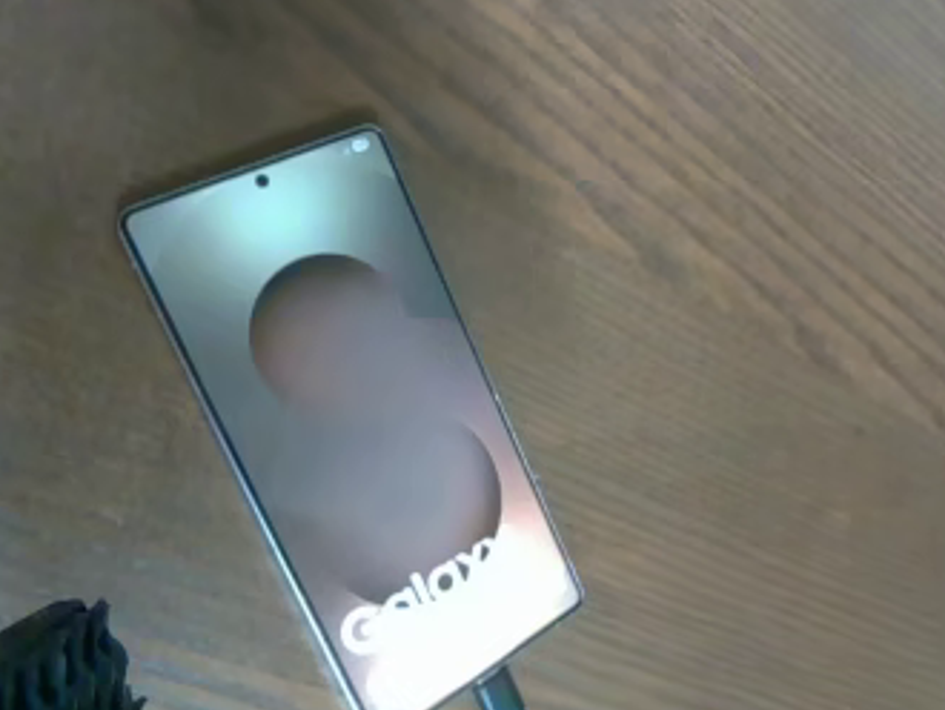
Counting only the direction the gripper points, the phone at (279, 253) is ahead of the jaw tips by 6.6 inches.
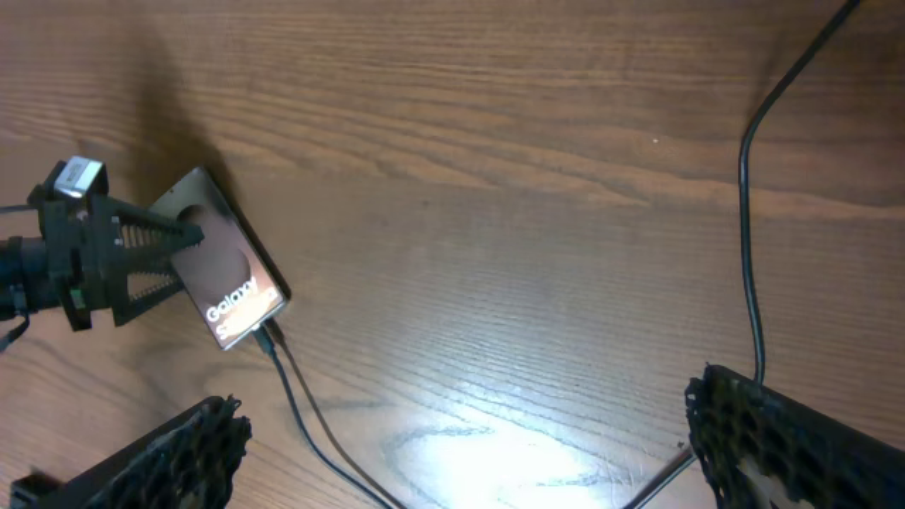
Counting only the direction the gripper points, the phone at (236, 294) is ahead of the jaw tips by 11.2 inches.
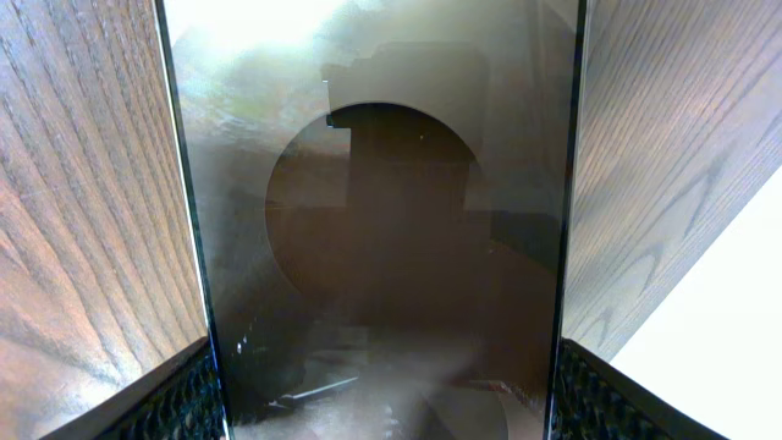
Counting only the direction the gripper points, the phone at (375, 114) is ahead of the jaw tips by 0.5 inches.
